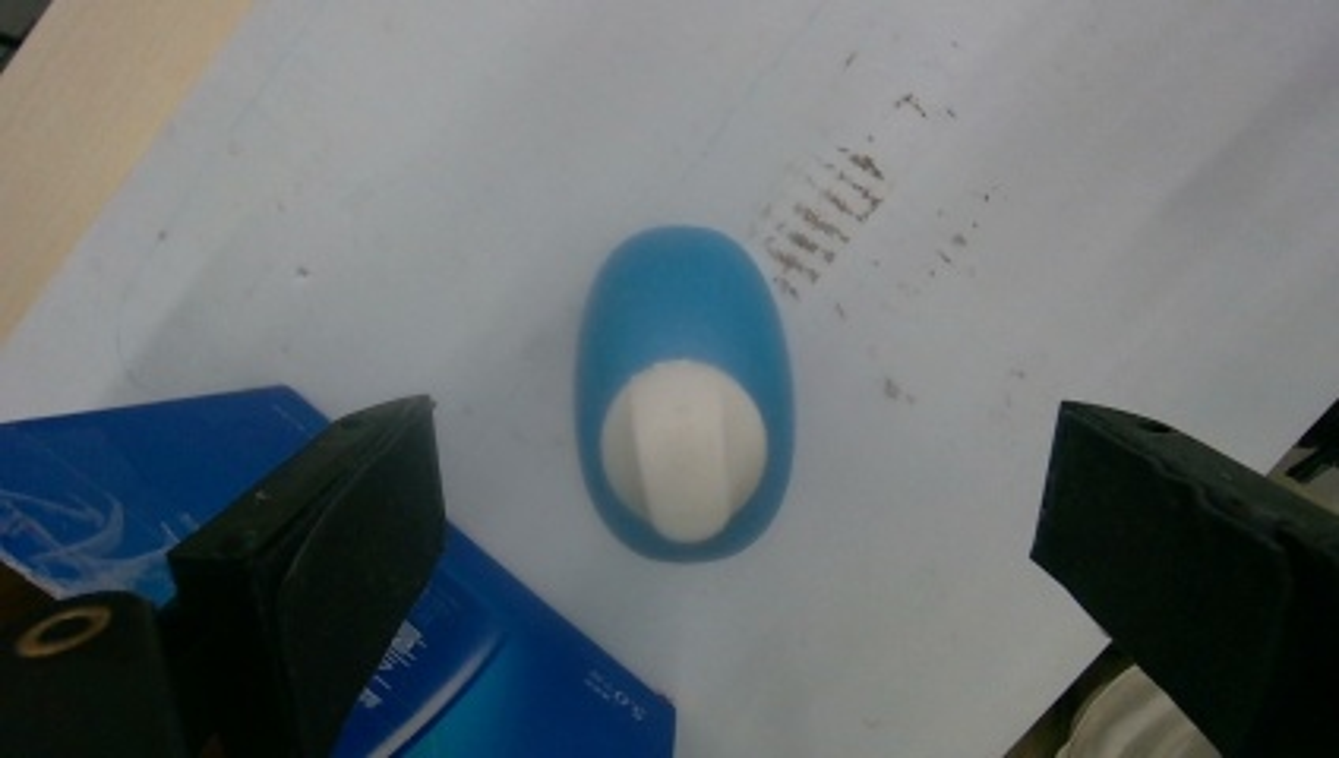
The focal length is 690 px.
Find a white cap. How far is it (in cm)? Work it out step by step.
Position in the image: (680, 434)
Endpoints: (620, 392), (746, 497)
Span in the image = √((746 − 620)² + (497 − 392)²) = 164 px
Actual span ≈ 3.2 cm
Depth = focal length × actual span ÷ span in the image = 690 × 3.2 ÷ 164 = 13.5 cm
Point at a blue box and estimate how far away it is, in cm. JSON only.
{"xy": [494, 683], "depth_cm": 25.4}
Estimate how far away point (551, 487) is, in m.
0.328
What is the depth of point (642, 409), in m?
0.132
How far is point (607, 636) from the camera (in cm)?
33.3
